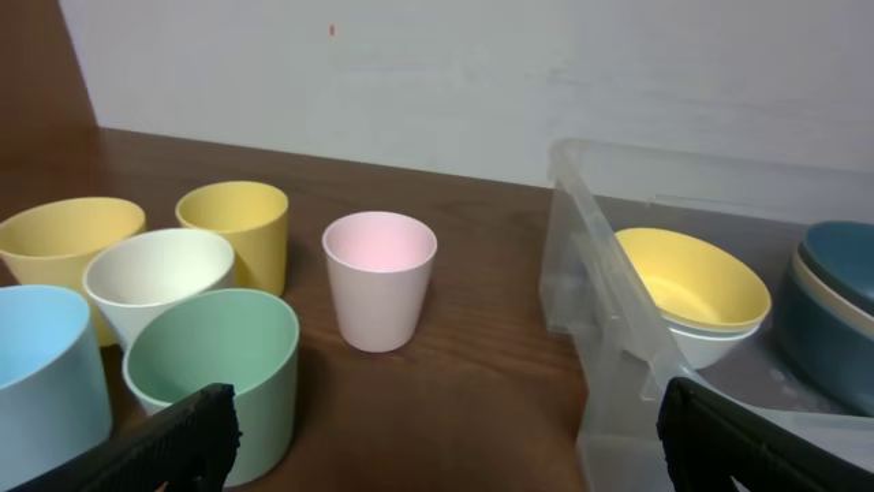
Query: Splitting the image down the middle and listing items per half, on which half's list, left or right, does the white cup @ (171, 264) appear?
Result: Left.
Query: Seen from the wrist camera, if the arm fetches the pink cup @ (377, 243) and brings it back to the gripper's starting point, is the trip back a move to the left?
Result: No.
Query: If this image were displayed mirrored, would the white cup @ (171, 264) show up on the right or left half?
Result: Right.
Query: In a NumPy image array indexed as img[row, col] with row 0 at the top, is the row index of the light blue cup @ (56, 414) larger than that of the green cup @ (223, 339)?
Result: Yes.
Query: Reading the scene left to right like a line of text, which comes first, the yellow cup @ (238, 209) or the pink cup @ (377, 243)?
Result: The yellow cup.
Query: If the camera may only move in a straight line, which of the yellow cup @ (238, 209) or the light blue cup @ (56, 414) is the longer trip to bump?
Result: The yellow cup.
